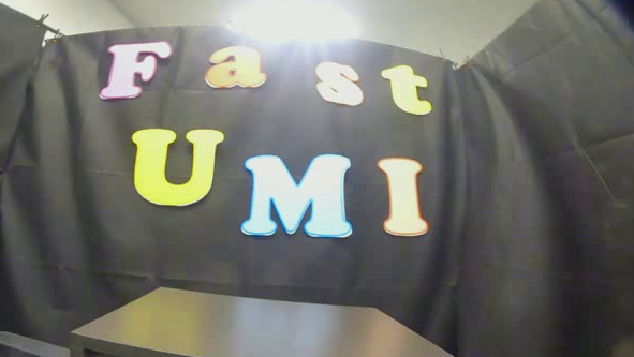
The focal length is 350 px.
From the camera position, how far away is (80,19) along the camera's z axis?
2.548 feet

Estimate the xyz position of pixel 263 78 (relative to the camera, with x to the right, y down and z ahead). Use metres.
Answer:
(-0.088, -0.222, 0.654)

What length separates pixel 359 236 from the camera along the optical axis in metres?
0.65

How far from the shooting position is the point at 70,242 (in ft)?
1.74

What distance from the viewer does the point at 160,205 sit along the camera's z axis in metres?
0.58

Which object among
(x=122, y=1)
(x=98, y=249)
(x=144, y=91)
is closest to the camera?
(x=98, y=249)

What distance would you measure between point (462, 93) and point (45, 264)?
0.99 metres

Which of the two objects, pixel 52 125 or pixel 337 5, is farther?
pixel 337 5

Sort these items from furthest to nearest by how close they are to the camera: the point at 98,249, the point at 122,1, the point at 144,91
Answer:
the point at 122,1, the point at 144,91, the point at 98,249

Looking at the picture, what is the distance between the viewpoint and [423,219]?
681mm

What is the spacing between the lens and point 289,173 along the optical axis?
25.26 inches

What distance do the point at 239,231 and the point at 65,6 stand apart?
0.91 meters

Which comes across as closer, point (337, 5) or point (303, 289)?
point (303, 289)

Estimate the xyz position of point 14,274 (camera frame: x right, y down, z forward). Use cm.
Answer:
(-58.9, 19.8, 47.8)

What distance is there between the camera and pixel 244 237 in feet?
1.98

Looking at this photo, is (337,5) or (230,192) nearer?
(230,192)

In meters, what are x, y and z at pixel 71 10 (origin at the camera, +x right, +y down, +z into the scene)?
(-0.630, -0.637, 0.750)

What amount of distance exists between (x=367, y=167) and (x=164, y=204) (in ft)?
1.27

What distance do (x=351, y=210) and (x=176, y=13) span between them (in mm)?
888

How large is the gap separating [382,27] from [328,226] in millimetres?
737

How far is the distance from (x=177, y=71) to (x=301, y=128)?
273mm

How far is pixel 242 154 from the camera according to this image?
0.63 m

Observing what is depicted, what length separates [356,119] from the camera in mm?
685
